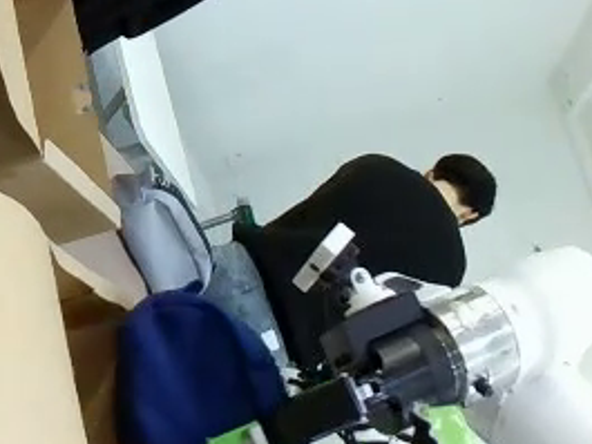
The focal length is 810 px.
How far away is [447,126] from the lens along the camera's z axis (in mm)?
4267

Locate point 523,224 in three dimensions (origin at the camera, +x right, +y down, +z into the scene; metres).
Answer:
(1.202, 0.009, 4.164)

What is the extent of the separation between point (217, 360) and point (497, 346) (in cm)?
19.9

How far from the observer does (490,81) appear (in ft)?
13.324

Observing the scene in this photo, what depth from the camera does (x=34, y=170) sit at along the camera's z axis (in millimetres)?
472

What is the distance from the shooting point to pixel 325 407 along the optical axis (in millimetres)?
518

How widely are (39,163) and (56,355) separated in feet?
0.431

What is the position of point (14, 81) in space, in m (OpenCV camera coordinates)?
(-0.142, -0.073, 0.394)

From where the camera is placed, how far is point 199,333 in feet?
1.731

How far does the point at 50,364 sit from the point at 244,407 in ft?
0.609

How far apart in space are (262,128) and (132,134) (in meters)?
2.338

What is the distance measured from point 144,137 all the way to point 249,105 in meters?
2.161

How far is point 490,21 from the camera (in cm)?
365.7

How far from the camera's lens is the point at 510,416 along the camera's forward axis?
60.0 centimetres

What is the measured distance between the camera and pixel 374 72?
12.325 ft

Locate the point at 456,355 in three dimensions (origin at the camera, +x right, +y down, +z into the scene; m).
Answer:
(0.113, 0.091, 0.550)

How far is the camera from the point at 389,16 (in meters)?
3.450
